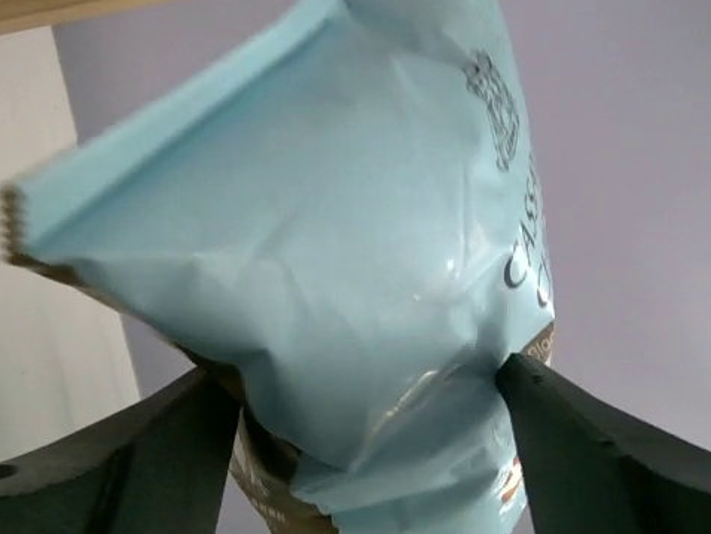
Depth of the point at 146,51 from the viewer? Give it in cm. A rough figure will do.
84 cm.
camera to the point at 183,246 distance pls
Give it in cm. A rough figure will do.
9 cm.
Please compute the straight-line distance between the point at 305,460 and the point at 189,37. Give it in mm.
831 mm.
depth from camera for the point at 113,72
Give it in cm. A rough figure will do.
84 cm.
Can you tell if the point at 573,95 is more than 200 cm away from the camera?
No.
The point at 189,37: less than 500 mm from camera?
No.
